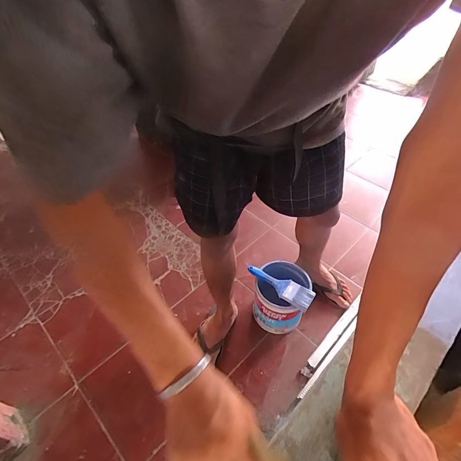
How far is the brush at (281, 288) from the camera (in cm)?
95.0
